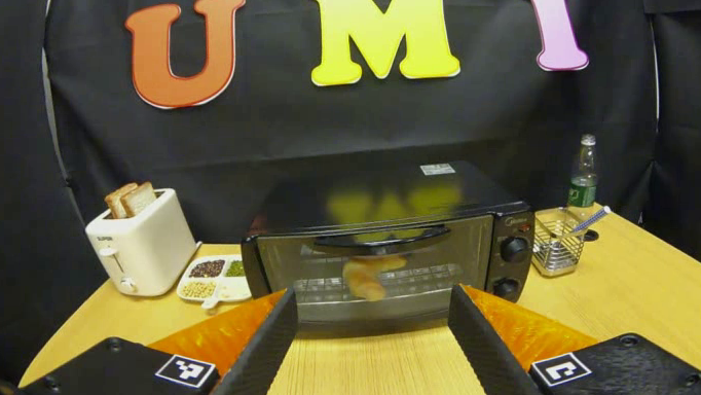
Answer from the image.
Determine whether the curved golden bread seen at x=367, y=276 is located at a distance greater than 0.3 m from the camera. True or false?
True
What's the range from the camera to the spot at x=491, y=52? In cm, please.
About 64.2 cm.
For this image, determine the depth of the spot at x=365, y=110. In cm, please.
The camera is 67.3 cm from the spot at x=365, y=110.
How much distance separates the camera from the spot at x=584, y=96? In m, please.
Estimated at 0.646 m.
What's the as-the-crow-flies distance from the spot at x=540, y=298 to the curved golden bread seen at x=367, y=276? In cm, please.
26.0 cm
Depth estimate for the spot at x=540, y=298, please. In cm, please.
Estimated at 39.5 cm.
